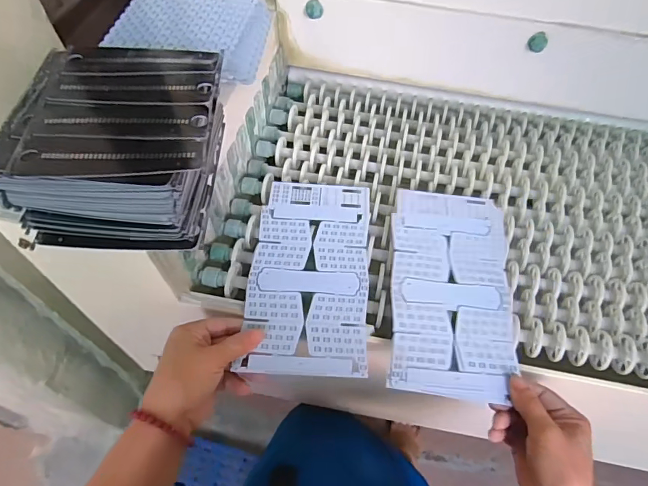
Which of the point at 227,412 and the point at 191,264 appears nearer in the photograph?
the point at 191,264

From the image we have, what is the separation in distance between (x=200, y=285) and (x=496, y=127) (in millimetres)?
484

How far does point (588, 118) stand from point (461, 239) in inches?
14.43

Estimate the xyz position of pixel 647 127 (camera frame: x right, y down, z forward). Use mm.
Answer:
(519, -186, 669)

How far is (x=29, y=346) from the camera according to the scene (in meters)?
0.875

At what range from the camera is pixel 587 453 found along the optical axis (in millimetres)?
366

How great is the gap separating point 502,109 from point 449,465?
1.020 metres

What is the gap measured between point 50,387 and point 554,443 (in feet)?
3.194

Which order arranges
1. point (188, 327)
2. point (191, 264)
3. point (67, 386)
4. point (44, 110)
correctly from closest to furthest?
point (44, 110)
point (188, 327)
point (191, 264)
point (67, 386)

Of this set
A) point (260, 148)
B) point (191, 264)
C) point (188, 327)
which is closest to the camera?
point (188, 327)

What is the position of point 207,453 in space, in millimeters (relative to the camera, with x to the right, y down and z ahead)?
(-324, 589, 1253)

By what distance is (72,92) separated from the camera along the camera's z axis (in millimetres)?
397

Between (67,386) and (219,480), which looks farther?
(219,480)

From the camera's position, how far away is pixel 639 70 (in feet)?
2.268

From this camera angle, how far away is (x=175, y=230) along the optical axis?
40.0cm

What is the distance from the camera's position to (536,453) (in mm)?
370

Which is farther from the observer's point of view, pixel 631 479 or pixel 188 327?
pixel 631 479

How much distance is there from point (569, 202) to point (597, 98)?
1.068 ft

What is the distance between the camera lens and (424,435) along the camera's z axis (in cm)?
126.4

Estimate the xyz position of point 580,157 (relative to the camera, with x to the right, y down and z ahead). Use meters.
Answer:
(0.374, -0.124, 0.615)

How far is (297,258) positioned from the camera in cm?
49.9

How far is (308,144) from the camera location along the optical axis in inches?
25.14

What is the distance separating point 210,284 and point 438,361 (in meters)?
0.260
